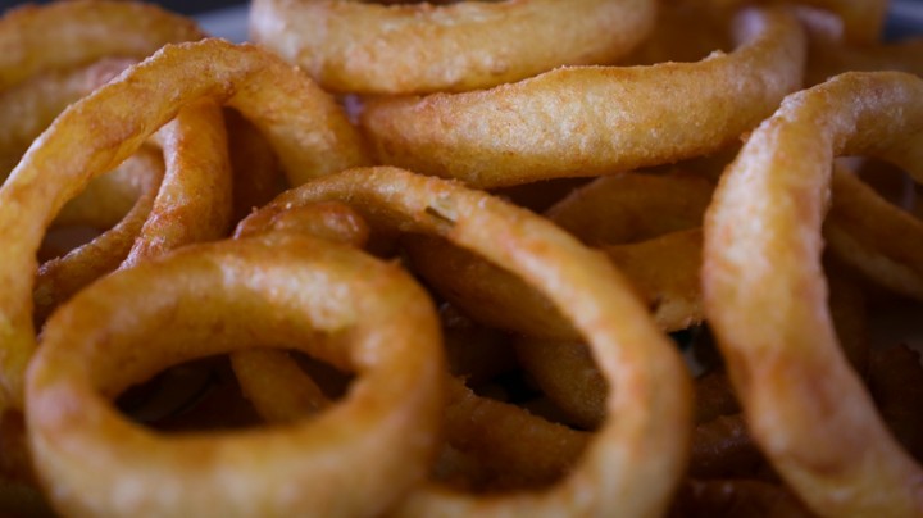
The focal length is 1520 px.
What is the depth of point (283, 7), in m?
0.28
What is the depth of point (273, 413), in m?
0.23
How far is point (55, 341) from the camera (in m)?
0.21
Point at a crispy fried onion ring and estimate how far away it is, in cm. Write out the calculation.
Location: (595, 113)
Edge pixels: (380, 155), (803, 67)
Span in the image = √((803 − 380)² + (155 − 67)²) = 432 px
Real span ≈ 7.2 cm
Distance = focal length × real span / span in the image = 1520 × 7.2 / 432 = 25.3 cm
